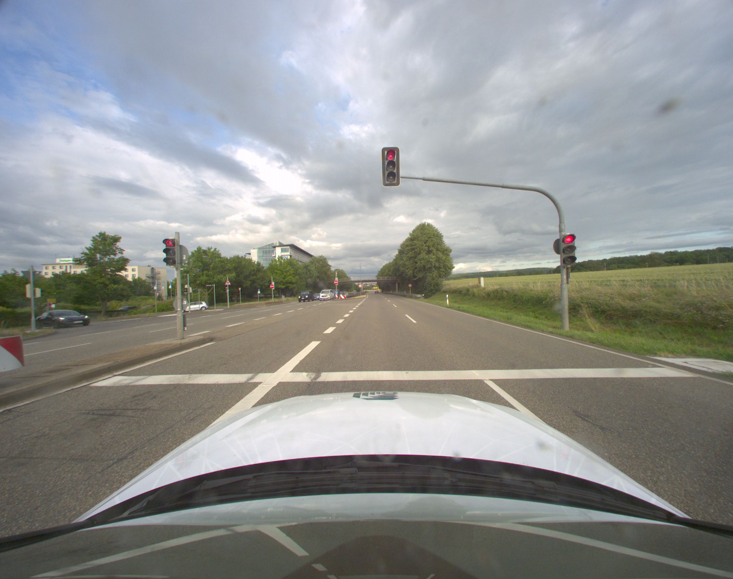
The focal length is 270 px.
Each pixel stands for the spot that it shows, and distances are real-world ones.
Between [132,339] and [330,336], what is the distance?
8.22 m

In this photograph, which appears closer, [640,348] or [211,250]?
[640,348]

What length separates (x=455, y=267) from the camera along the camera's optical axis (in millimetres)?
47673

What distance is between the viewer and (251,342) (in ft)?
27.4

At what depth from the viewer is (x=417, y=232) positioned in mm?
47496

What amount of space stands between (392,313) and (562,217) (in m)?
10.3

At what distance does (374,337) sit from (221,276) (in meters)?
47.2

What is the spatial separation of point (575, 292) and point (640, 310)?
347 centimetres

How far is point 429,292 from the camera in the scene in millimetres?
47934

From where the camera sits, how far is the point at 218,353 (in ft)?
22.7

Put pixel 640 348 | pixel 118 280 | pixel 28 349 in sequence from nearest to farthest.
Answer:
pixel 28 349
pixel 640 348
pixel 118 280

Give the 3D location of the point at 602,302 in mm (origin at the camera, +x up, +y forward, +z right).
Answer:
(-659, 12157, 10242)

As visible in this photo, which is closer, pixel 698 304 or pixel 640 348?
pixel 640 348

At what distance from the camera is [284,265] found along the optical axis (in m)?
78.6

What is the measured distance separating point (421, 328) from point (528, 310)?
10207 mm

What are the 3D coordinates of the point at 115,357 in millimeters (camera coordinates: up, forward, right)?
(-1584, 6316, -5908)

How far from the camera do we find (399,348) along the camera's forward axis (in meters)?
7.06

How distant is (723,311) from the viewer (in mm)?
7993

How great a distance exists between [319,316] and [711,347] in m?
15.3

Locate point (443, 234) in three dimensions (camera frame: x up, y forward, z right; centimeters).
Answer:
(1001, 5193, 1368)

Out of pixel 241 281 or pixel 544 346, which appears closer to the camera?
pixel 544 346

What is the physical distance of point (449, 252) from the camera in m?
49.4

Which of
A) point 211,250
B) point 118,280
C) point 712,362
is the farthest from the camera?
point 211,250
